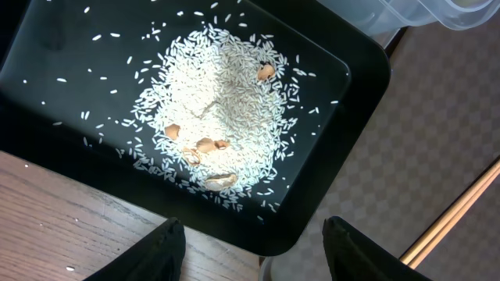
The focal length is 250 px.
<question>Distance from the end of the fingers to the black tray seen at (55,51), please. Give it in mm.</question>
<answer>I estimate 202 mm.</answer>
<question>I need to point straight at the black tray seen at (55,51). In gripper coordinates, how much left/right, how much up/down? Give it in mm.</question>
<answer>Move the gripper 148 mm to the left and 49 mm up.</answer>
